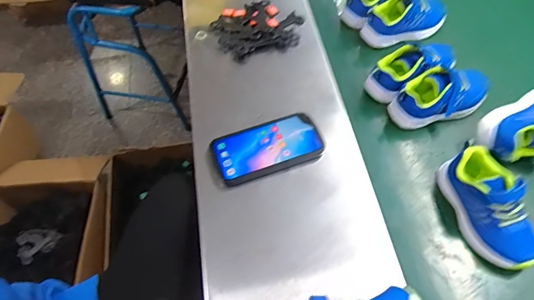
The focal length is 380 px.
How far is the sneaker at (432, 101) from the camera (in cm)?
61.6
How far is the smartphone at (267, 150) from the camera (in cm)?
57.3
